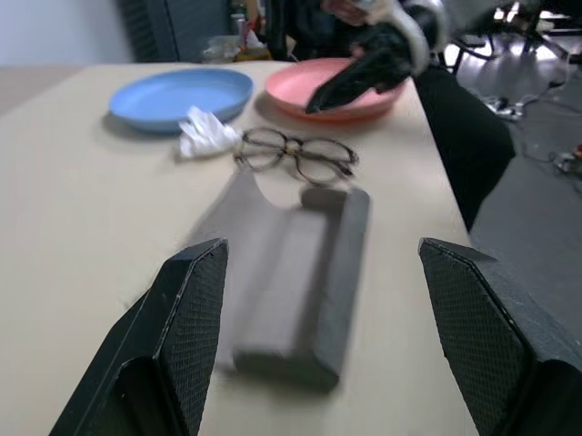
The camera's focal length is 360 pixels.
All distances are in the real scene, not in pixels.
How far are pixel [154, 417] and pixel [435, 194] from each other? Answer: 30.9 cm.
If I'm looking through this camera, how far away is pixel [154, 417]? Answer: 6.2 cm.
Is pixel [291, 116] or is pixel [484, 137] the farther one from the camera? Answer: Pixel [484, 137].
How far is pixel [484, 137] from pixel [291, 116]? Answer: 58.6 cm.
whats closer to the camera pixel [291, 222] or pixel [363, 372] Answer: Pixel [363, 372].
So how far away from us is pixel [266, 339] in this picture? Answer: 21.4 cm.
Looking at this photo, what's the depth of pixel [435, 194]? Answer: 32.3 cm.
